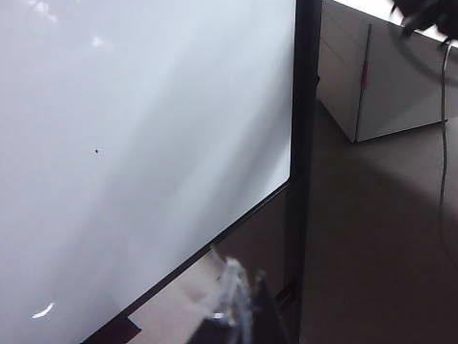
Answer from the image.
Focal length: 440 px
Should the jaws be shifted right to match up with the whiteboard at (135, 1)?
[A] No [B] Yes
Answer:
[A] No
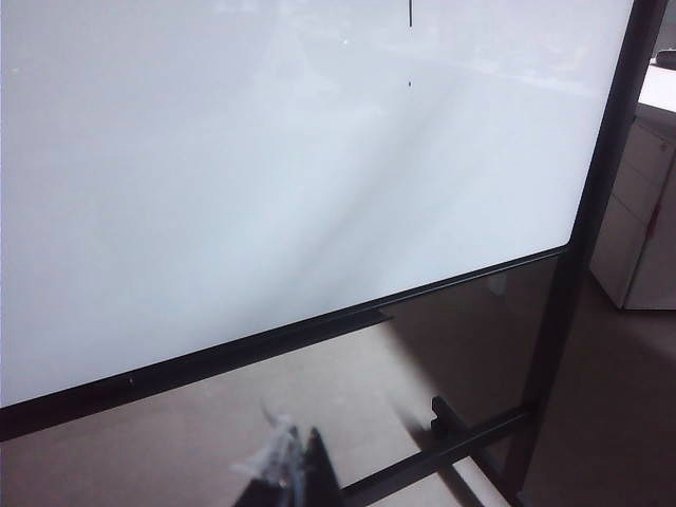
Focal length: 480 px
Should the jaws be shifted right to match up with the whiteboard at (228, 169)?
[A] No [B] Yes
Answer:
[A] No
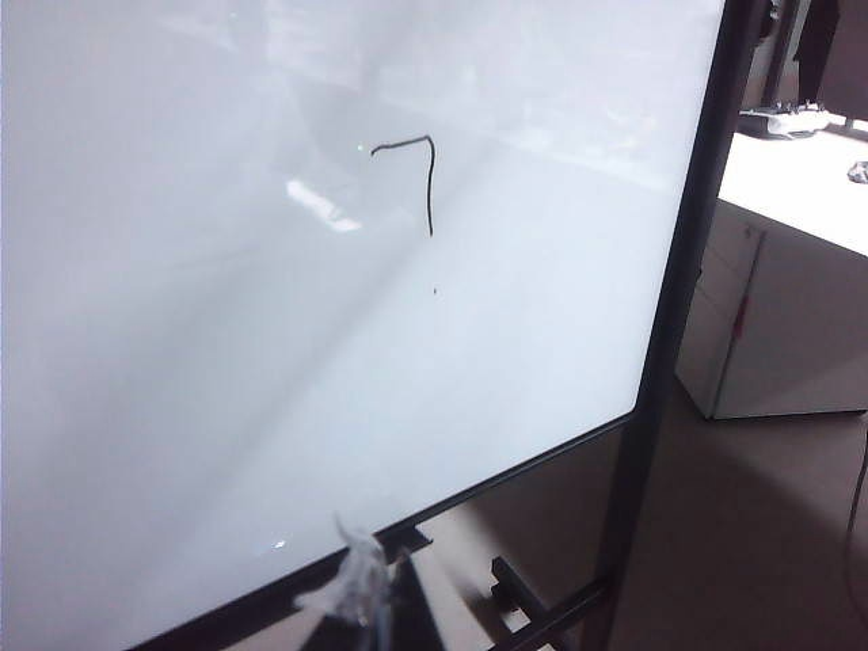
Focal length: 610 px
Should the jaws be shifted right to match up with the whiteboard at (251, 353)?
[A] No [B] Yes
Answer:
[A] No
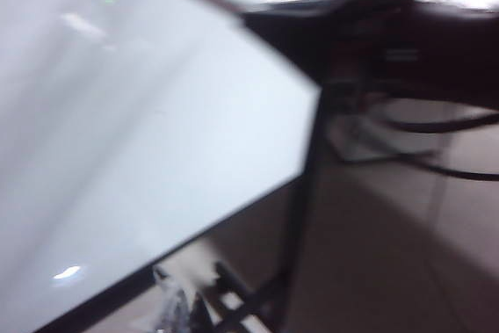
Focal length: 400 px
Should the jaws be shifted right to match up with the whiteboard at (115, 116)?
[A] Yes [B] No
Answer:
[B] No
